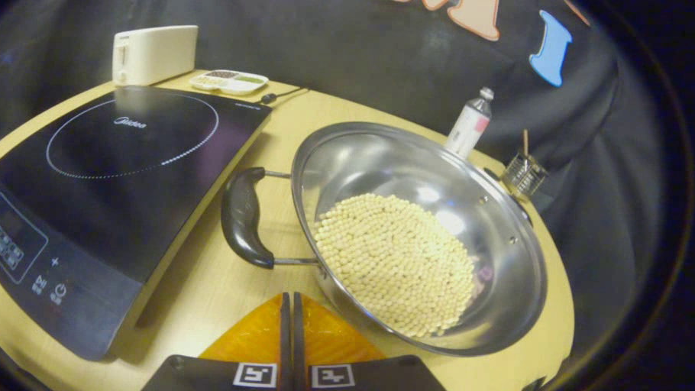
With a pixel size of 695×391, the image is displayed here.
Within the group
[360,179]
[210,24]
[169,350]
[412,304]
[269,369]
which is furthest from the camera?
[210,24]

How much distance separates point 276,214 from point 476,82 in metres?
0.649

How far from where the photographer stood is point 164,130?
0.596 ft

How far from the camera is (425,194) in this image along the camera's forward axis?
11.68 inches

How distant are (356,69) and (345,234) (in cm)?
52.0

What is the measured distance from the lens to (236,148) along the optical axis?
0.203 m

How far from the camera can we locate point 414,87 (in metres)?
0.574

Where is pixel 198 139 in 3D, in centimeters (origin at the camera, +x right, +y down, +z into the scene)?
(-13.6, -6.1, 19.2)

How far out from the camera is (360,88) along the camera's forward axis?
589 millimetres

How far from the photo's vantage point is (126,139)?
0.497ft

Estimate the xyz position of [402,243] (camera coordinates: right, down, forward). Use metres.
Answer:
(0.057, 0.054, 0.240)

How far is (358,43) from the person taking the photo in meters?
0.502

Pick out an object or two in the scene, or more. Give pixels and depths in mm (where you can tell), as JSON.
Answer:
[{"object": "black induction cooktop", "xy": [111, 166], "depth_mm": 124}, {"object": "steel pot", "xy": [476, 220], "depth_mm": 275}, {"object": "small divided dish", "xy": [227, 79], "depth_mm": 441}, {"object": "bottle", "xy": [467, 123], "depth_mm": 462}, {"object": "small glass holder", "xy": [523, 172]}, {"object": "white toaster", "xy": [152, 53], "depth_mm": 297}]

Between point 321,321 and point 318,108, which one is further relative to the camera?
point 318,108

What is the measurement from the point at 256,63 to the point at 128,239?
0.632 meters

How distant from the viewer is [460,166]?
290mm

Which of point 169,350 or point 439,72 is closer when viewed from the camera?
point 169,350

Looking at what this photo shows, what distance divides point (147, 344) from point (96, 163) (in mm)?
168
